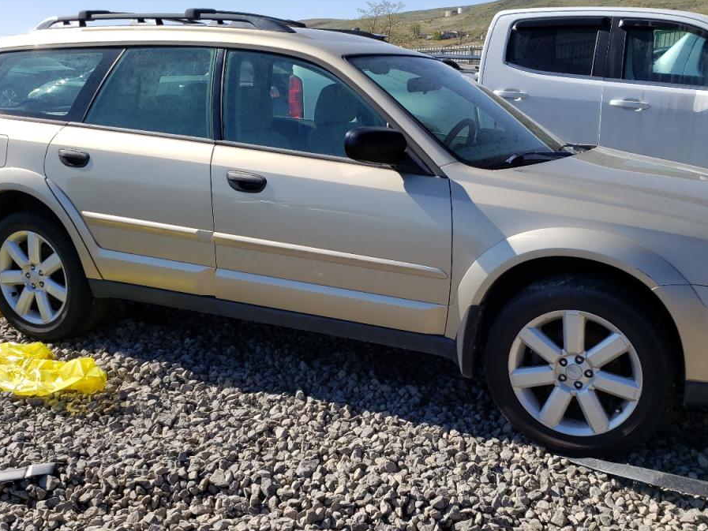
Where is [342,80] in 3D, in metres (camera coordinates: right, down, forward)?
(-0.05, -0.88, 3.81)

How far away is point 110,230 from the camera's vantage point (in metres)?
4.30

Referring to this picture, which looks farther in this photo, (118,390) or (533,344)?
(118,390)

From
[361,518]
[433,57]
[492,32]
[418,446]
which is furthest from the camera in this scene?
[492,32]

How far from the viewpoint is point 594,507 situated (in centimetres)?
302

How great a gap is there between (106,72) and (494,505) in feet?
10.2

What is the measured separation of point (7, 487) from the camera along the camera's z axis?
322 cm

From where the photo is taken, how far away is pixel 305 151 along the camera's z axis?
3.83m

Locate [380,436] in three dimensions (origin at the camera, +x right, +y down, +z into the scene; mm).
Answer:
(119, 780, 3572)

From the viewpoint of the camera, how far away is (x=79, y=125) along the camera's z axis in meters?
4.43

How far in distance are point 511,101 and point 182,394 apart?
4059mm

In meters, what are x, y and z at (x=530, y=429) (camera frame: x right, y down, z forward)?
(0.77, 0.72, 3.39)

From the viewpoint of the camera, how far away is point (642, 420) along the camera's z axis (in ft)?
10.4

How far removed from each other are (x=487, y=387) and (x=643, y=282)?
1025 millimetres

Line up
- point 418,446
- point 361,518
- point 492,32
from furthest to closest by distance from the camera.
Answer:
1. point 492,32
2. point 418,446
3. point 361,518

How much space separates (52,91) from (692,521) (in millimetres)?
3979

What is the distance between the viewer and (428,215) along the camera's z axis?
11.4ft

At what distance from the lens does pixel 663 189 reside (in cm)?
340

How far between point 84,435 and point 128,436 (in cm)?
20

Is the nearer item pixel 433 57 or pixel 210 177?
pixel 210 177

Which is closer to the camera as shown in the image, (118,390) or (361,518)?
(361,518)

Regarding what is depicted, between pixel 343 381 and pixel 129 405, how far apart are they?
1069 mm

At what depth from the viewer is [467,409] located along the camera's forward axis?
383cm
